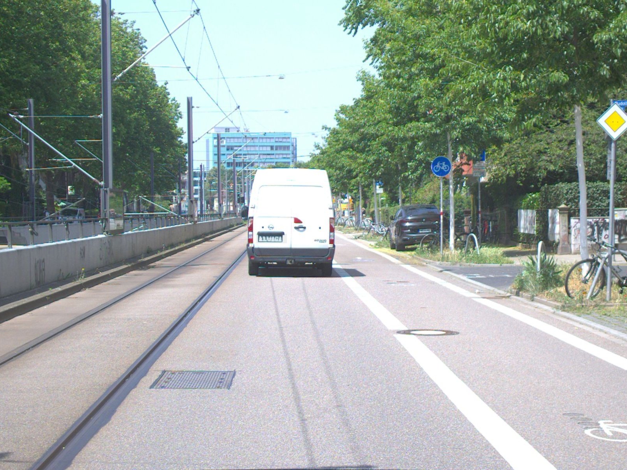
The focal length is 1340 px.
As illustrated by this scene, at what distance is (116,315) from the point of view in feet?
64.3

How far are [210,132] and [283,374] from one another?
54.8 m

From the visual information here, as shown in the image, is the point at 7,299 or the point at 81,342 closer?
the point at 81,342

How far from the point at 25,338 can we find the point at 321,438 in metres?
7.70

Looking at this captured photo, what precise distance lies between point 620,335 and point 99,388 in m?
7.67

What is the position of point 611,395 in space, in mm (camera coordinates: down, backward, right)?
(1338, -11277, 2497)

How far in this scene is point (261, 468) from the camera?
26.3 ft

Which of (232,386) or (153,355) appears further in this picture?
(153,355)

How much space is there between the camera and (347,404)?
1063cm

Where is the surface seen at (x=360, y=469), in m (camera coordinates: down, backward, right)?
(1.39, -8.01, 0.28)

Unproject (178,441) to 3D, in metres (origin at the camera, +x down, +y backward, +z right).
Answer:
(1.36, -8.92, -0.90)

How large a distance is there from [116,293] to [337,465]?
16735 mm

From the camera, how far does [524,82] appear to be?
72.1 ft

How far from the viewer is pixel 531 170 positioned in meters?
44.5

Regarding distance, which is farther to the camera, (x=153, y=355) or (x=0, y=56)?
(x=0, y=56)

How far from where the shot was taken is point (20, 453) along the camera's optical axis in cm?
834

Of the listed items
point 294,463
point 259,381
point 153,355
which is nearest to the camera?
point 294,463

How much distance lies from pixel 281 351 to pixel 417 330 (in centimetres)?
306

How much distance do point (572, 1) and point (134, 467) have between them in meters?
15.0

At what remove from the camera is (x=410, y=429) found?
9.49 meters

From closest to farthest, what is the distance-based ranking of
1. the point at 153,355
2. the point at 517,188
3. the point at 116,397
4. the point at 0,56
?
the point at 116,397, the point at 153,355, the point at 517,188, the point at 0,56

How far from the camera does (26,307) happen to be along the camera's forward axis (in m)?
19.3

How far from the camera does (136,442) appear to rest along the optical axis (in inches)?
350
